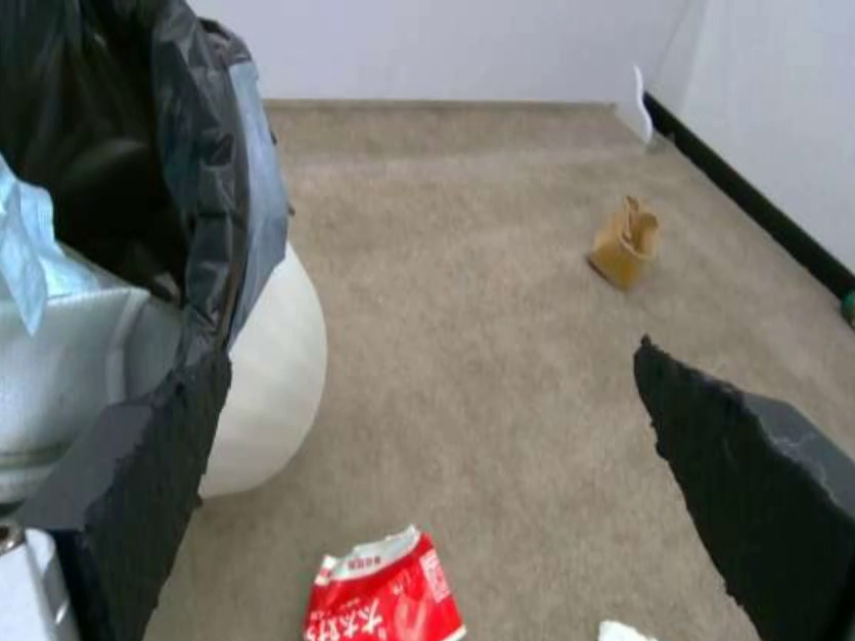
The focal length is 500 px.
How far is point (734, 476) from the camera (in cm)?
8.9
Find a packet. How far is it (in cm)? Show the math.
Pixel: (379, 612)
Endpoints: (304, 640), (449, 587)
Size in the image = sqrt((449 - 304)^2 + (640 - 587)^2) = 154 px
Real size: about 15.2 cm
Depth = focal length * real size / size in the image = 500 * 15.2 / 154 = 49.4 cm
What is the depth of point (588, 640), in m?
0.55
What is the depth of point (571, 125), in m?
1.33
